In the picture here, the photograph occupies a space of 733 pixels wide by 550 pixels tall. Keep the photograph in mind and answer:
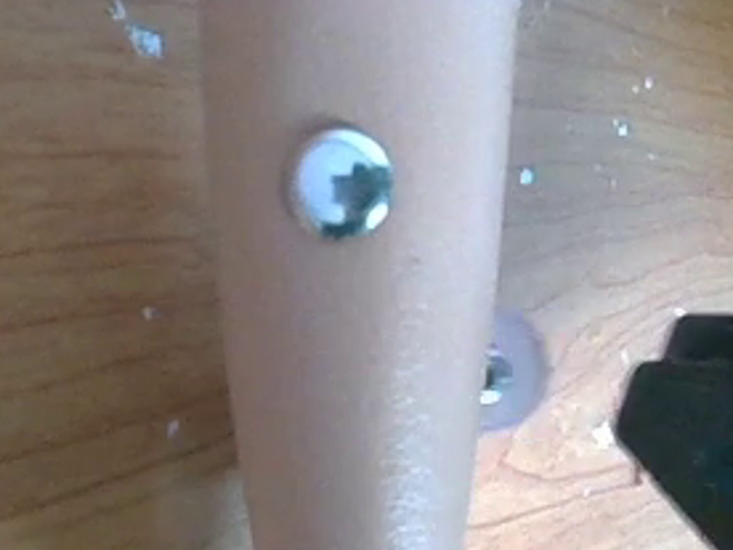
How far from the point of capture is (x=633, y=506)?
0.267 m

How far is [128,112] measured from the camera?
130 millimetres

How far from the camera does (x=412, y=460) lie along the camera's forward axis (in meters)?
0.068

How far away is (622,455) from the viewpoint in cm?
25.7

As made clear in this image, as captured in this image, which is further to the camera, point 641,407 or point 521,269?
point 521,269

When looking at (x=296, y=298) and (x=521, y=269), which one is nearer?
(x=296, y=298)

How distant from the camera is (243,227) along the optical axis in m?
0.067

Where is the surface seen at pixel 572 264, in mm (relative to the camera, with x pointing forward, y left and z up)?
(224, -44, 2)

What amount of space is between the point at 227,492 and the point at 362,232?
93mm

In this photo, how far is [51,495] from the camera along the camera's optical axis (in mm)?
124

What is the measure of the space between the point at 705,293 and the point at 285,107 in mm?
241

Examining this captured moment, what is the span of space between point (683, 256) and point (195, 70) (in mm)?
170

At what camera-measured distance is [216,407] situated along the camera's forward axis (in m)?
0.145

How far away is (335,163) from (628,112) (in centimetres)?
18.4

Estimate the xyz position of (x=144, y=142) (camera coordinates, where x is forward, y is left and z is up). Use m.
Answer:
(0.132, 0.028, 0.016)

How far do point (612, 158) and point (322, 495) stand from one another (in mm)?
179

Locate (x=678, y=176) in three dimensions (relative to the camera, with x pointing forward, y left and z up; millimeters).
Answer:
(261, -76, 24)

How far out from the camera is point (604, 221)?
233mm

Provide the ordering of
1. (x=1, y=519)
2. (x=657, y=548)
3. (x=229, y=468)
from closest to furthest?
(x=1, y=519) < (x=229, y=468) < (x=657, y=548)

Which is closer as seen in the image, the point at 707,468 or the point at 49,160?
the point at 49,160

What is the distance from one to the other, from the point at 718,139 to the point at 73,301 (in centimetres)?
20.3

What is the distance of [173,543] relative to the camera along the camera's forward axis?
0.462 ft

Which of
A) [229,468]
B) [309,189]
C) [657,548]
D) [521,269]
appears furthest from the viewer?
[657,548]
